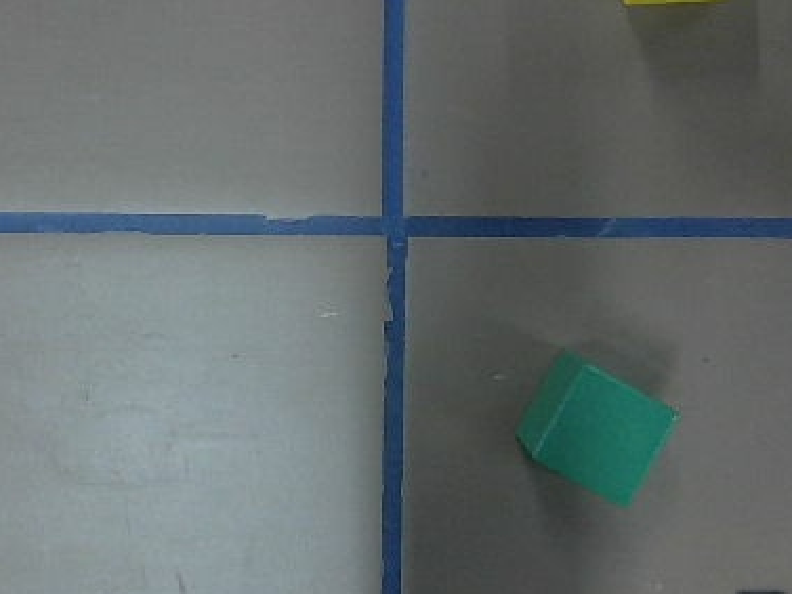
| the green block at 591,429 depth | 43.0 centimeters. |
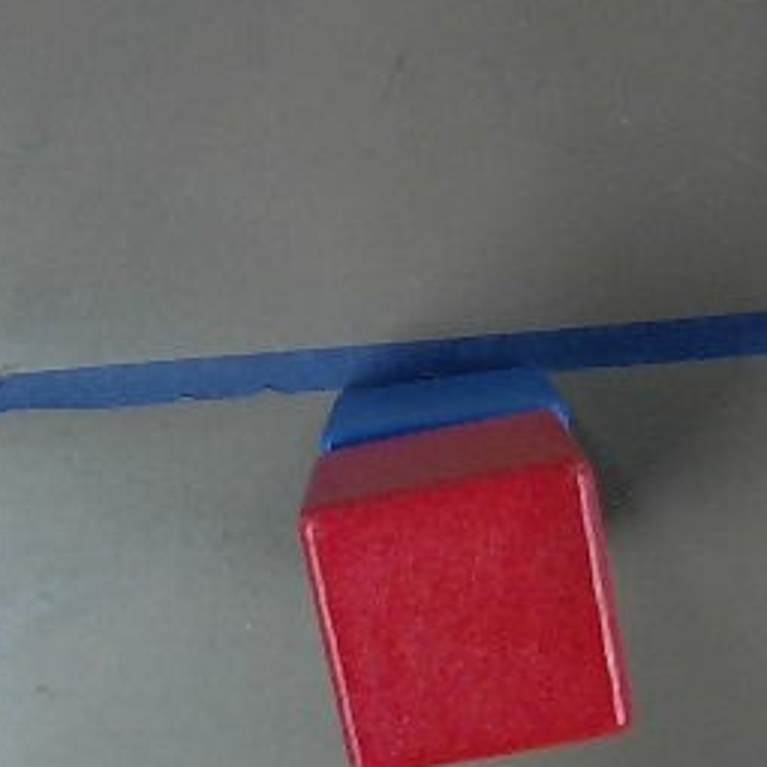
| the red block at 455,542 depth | 23.2 centimeters. |
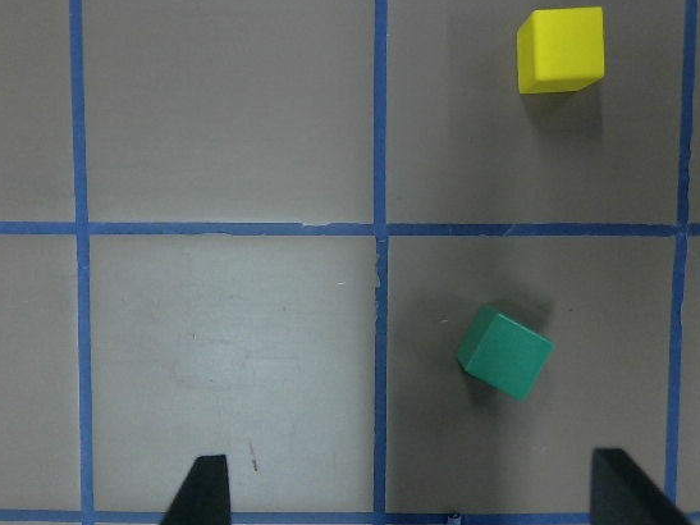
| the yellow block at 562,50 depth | 41.8 centimeters. |
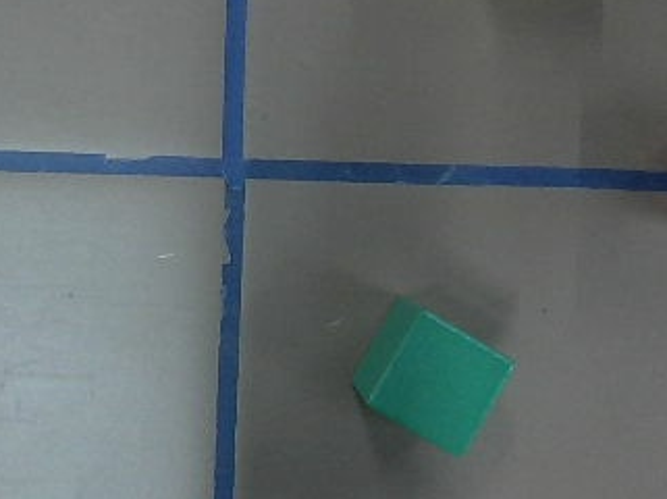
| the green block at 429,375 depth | 42.1 centimeters. |
